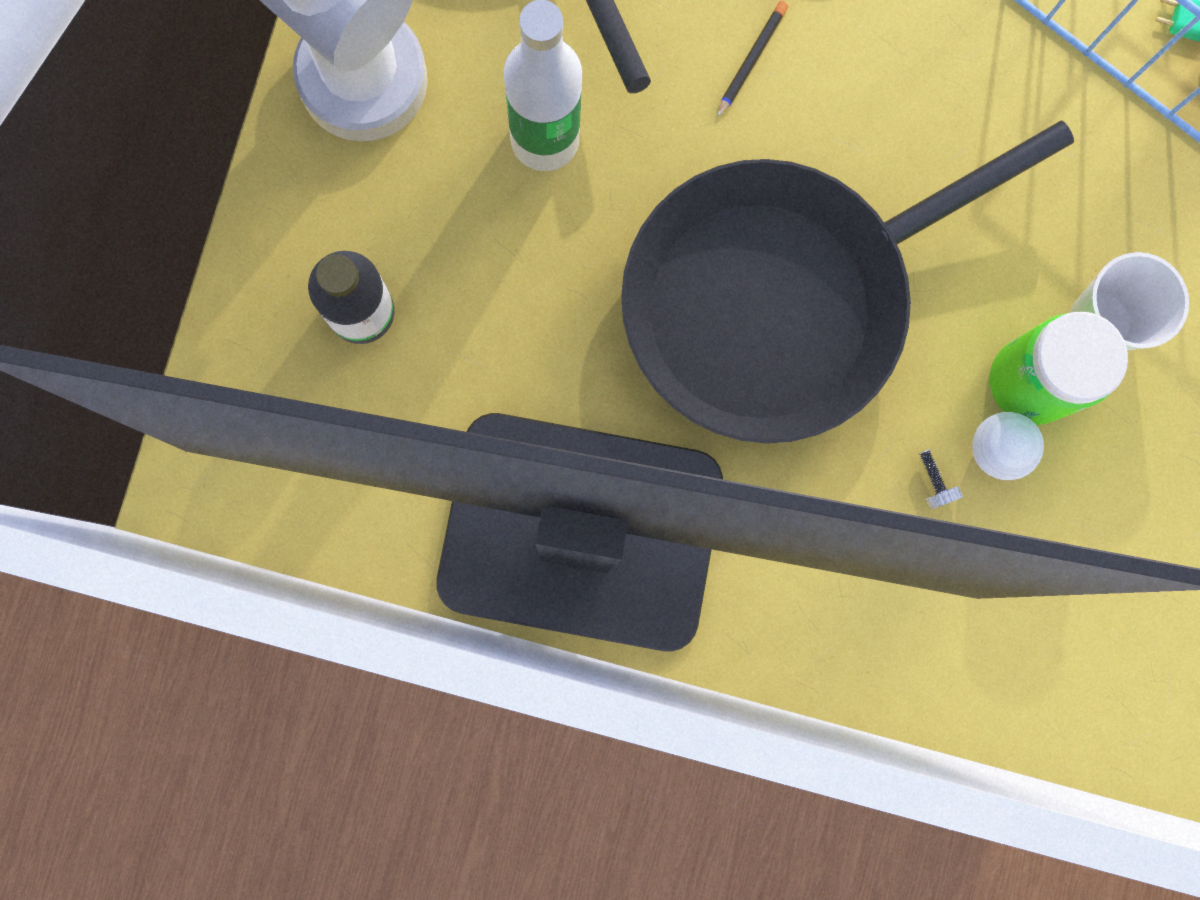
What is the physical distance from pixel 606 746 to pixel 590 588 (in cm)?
80.0

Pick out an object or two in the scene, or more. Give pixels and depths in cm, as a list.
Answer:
- bolt [938,483]: 111.4 cm
- bottle [543,90]: 99.9 cm

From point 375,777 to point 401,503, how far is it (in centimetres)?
83.4

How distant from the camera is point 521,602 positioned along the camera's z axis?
1.100 metres

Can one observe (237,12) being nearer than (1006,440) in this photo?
No

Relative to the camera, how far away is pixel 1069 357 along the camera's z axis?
1.031 meters

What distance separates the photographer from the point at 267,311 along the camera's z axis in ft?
3.720

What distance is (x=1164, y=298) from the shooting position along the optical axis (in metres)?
1.100

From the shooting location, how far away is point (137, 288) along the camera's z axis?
159.0cm

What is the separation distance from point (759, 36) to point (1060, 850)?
786mm

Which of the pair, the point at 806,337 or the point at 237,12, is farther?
the point at 237,12

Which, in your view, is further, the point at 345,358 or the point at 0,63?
the point at 345,358

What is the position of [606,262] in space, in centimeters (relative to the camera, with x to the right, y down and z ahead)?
(0.6, -16.1, 114.8)

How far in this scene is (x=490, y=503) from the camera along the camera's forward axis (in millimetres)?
932

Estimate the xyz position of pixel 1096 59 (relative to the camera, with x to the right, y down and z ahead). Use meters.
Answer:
(0.437, -0.344, 1.176)

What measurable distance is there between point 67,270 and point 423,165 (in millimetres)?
467

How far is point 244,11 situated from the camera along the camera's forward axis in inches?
66.77

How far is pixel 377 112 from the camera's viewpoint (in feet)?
3.681
